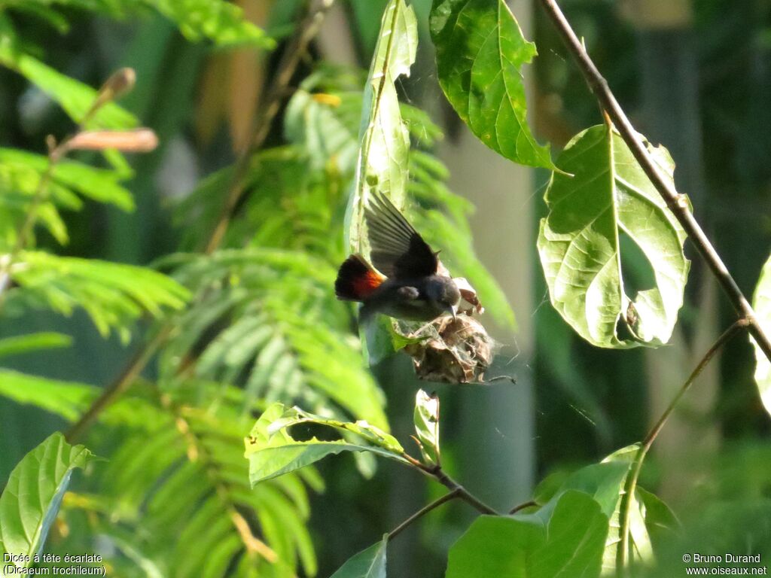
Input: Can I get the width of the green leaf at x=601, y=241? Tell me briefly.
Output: Approximately 69 mm.
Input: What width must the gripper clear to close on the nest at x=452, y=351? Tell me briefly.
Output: Just about 41 mm.
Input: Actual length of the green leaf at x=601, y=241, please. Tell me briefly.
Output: Roughly 105 mm.
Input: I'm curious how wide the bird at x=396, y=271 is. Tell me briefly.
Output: Something like 57 mm.
